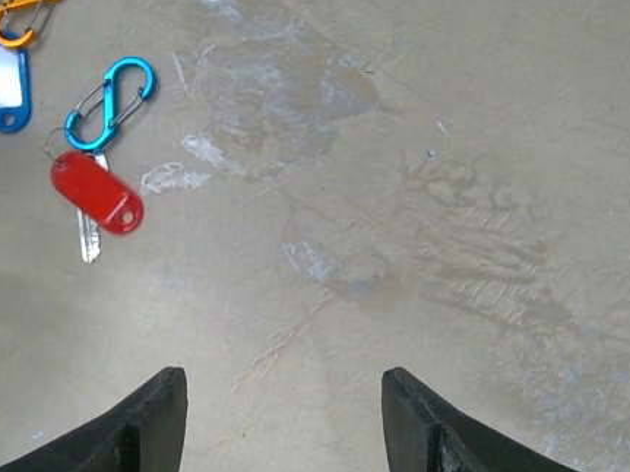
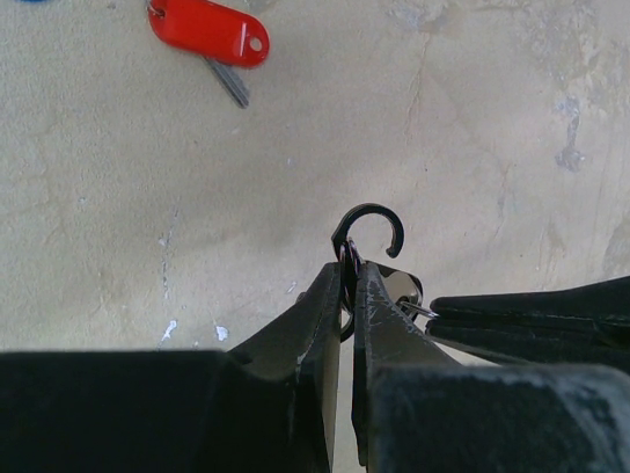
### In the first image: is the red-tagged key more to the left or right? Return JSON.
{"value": "left"}

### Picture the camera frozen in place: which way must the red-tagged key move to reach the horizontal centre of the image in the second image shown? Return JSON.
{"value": "right"}

